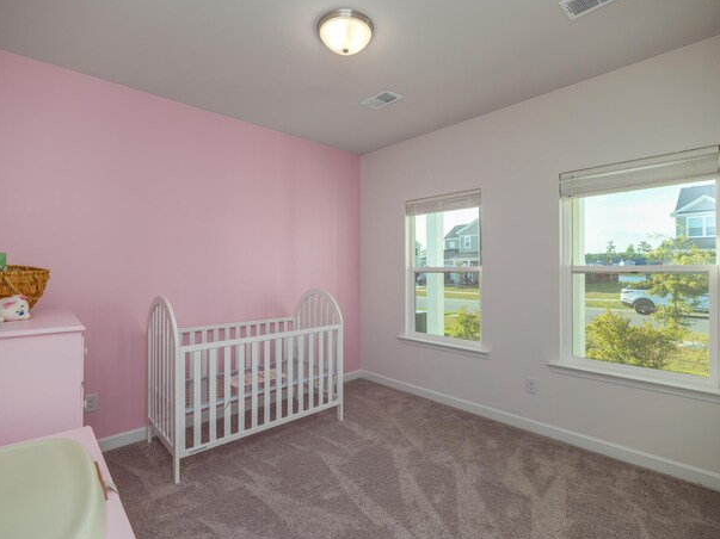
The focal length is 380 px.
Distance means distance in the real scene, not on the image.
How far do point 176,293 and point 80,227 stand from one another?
683 mm

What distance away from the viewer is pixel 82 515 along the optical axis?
1.93 ft

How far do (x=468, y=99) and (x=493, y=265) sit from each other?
1183mm

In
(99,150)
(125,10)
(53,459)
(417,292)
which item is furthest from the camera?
(417,292)

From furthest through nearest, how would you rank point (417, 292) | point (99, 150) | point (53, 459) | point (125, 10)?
point (417, 292) > point (99, 150) > point (125, 10) > point (53, 459)

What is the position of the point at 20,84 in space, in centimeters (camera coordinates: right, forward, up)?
(-183, 203, 101)

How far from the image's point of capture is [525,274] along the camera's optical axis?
263cm

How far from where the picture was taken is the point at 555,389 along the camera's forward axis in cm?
249

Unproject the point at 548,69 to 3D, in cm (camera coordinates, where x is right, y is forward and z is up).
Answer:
(109, 219, 116)

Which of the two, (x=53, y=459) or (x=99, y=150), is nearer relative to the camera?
(x=53, y=459)

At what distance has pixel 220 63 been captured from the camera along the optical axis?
2101 mm

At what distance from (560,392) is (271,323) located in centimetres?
215

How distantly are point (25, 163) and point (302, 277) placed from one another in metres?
1.97

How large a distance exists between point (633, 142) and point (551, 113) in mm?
535

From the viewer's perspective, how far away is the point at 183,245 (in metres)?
2.63

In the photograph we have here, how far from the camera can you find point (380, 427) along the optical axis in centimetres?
266

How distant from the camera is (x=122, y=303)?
2.38 meters

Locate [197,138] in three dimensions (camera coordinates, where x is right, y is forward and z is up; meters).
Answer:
(-1.16, 2.68, 0.93)

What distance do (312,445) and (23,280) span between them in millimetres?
1741

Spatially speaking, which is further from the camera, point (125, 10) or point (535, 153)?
point (535, 153)

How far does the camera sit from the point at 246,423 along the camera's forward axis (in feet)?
8.67

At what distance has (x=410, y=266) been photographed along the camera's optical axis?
3465 millimetres
